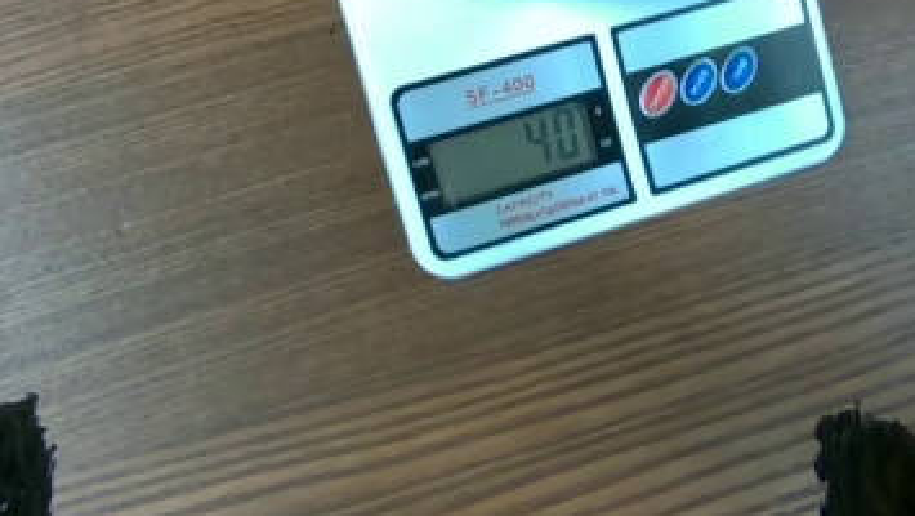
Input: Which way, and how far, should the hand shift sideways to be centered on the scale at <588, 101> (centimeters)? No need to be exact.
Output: 4 cm right.
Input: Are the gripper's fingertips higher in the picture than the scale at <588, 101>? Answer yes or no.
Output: No.
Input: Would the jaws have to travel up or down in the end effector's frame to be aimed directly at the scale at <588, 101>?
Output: Down.
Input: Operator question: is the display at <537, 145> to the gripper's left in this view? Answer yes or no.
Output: No.
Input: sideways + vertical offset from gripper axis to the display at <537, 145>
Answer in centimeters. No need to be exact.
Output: 3 cm right and 4 cm down.
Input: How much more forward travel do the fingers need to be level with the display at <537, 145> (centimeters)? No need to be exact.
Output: 17 cm.
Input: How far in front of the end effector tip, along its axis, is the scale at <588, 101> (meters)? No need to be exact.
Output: 0.18 m.
